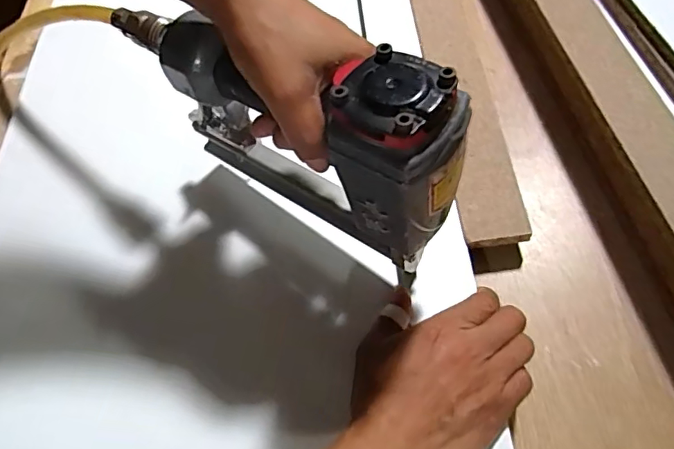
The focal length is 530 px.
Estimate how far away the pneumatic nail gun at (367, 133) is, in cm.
33.8
